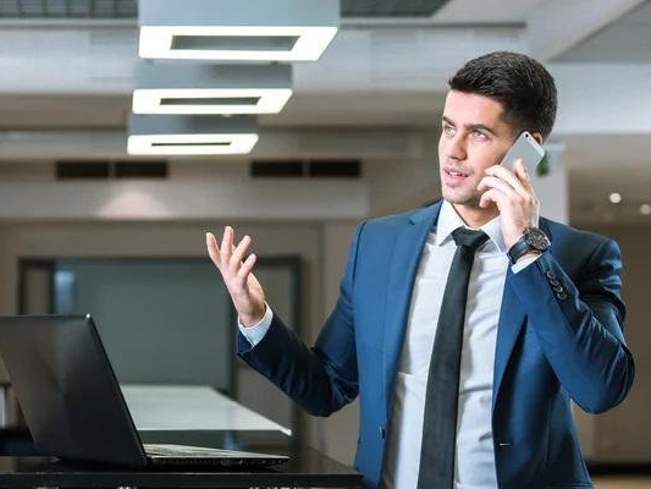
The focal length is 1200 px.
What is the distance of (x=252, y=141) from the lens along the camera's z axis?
6.13 m

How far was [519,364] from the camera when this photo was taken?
1.95m

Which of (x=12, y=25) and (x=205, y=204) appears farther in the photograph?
(x=205, y=204)

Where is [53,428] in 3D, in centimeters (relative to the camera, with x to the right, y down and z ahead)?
(-44, 30, 193)

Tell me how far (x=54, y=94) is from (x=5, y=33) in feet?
1.36

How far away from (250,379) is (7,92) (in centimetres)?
693

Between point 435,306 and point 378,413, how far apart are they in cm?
21

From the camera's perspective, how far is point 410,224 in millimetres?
2162

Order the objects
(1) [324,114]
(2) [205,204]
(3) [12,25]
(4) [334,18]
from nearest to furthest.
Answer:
1. (4) [334,18]
2. (3) [12,25]
3. (1) [324,114]
4. (2) [205,204]

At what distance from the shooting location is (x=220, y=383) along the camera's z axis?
1310 centimetres

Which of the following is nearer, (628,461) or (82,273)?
(82,273)

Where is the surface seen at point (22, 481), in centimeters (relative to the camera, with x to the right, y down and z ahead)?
(-43, 34, 171)

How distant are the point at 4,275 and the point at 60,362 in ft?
38.4

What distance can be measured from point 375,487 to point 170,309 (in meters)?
11.3

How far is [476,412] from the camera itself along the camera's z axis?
1959 millimetres

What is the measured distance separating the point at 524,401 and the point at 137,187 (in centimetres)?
1055

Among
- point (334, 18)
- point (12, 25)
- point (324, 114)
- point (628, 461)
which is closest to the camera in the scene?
point (334, 18)

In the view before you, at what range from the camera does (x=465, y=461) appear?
194 centimetres

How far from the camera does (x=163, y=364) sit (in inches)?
516

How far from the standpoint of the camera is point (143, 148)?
632 centimetres

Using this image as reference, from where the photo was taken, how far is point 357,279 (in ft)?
7.08

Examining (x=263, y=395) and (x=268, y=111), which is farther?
(x=263, y=395)

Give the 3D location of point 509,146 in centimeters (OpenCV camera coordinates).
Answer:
(32, -17, 206)
